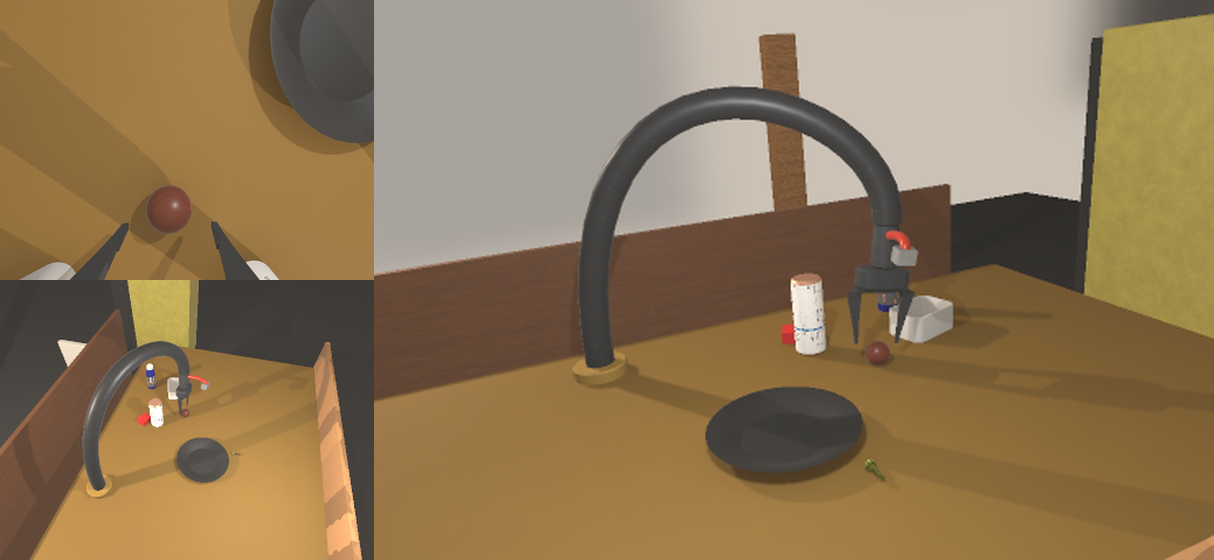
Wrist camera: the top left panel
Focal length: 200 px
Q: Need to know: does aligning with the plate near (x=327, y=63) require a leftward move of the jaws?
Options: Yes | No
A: No
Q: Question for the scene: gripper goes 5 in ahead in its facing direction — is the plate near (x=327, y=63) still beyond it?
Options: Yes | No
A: No
